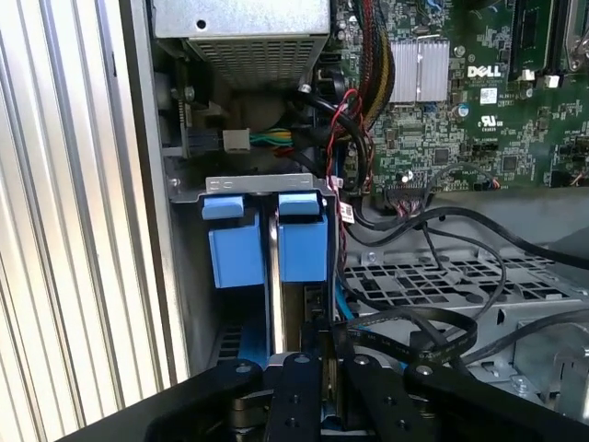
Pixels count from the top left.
Q: Pick the farther one: the point at column 46, row 73 or the point at column 472, row 246.
A: point at column 472, row 246
Q: Pick the farther one: the point at column 367, row 339 or the point at column 28, row 174.
A: point at column 28, row 174
Q: Pick the farther one: the point at column 428, row 249 or the point at column 289, row 382.
A: point at column 428, row 249
Q: How far is the point at column 55, row 235 from me, looking through this camera in millimeters? Just the number.
A: 300
